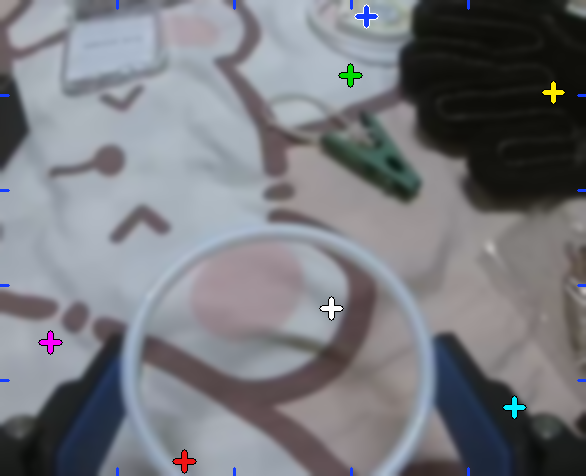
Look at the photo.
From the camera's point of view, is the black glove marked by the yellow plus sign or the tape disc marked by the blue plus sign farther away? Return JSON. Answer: {"result": "tape disc"}
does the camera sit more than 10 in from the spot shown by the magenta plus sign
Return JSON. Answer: {"result": false}
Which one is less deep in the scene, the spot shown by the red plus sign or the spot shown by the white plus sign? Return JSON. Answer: {"result": "spot shown by the red plus sign"}
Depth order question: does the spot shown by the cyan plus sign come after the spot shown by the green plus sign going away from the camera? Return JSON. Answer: {"result": false}
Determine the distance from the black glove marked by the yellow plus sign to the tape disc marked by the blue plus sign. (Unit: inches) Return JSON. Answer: {"result_in": 5.2}
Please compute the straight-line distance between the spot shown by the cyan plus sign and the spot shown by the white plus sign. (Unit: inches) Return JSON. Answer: {"result_in": 3.9}
